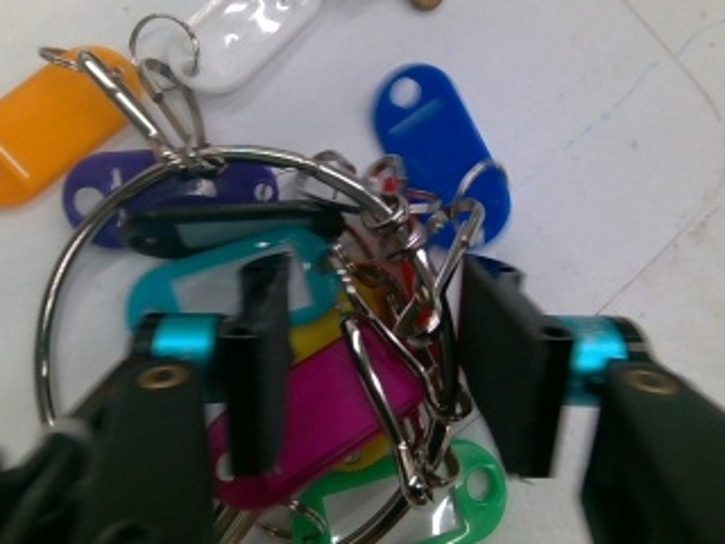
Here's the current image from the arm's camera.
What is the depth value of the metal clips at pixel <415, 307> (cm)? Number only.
9.7

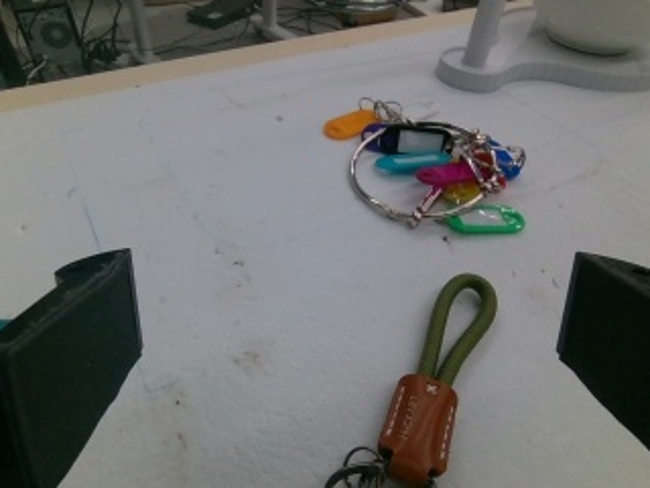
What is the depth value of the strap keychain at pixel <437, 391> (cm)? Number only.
16.8

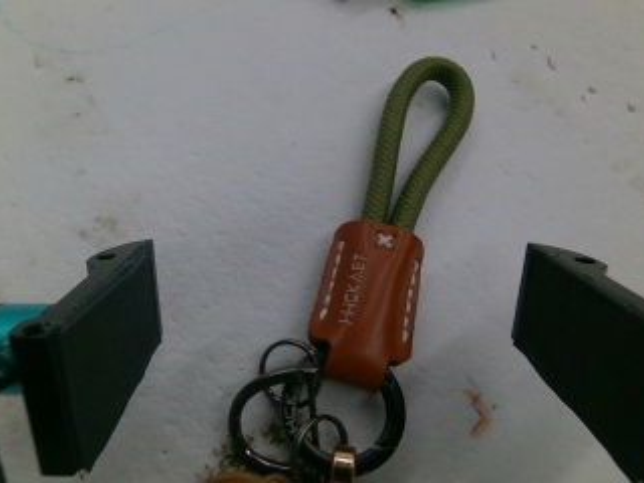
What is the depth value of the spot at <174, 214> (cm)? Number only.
11.8

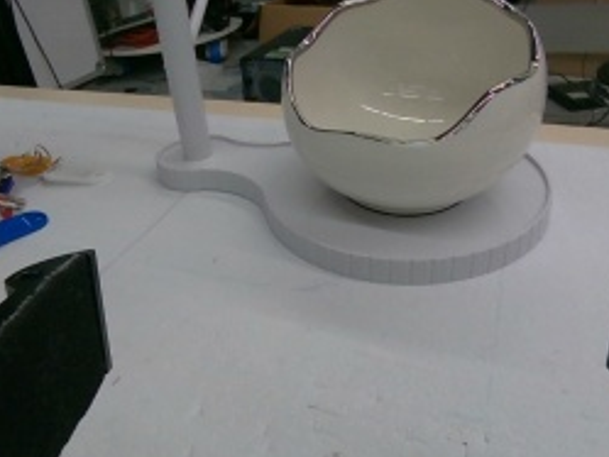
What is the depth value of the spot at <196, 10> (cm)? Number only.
34.0

